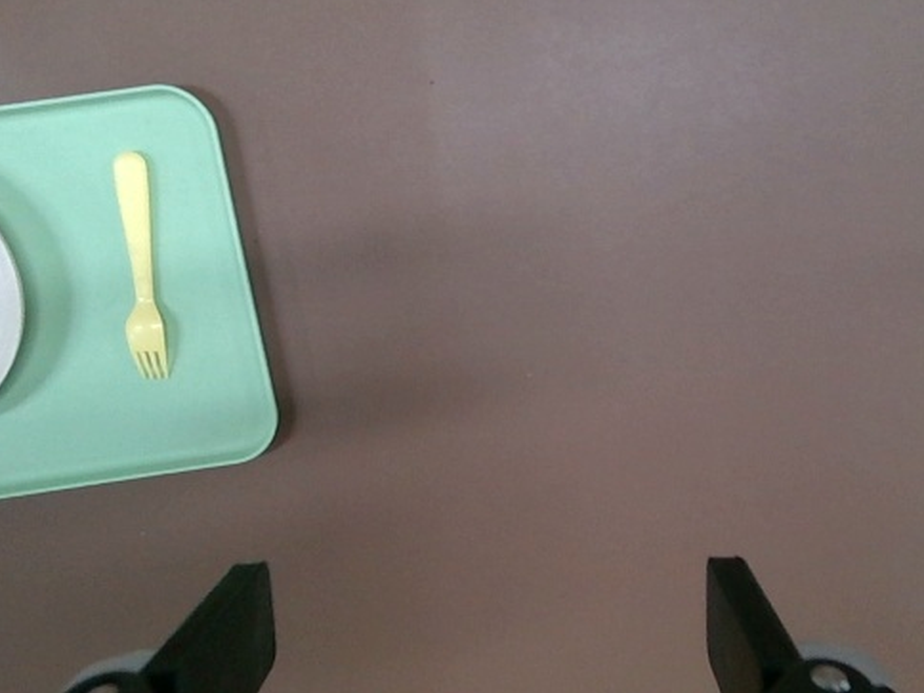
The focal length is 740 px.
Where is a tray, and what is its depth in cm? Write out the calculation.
Pixel: (73, 417)
Edge pixels: (51, 99), (103, 481)
Apparent size = √((103 - 51)² + (481 - 99)²) = 386 px
Real size ≈ 27.0 cm
Distance = focal length × real size / apparent size = 740 × 27.0 / 386 = 51.8 cm
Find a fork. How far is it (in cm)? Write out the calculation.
Pixel: (146, 331)
Edge pixels: (126, 153), (150, 379)
Apparent size = √((150 - 126)² + (379 - 153)²) = 227 px
Real size ≈ 15.7 cm
Distance = focal length × real size / apparent size = 740 × 15.7 / 227 = 51.2 cm
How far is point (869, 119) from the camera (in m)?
0.52
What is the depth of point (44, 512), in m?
0.54
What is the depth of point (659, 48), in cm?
50.1
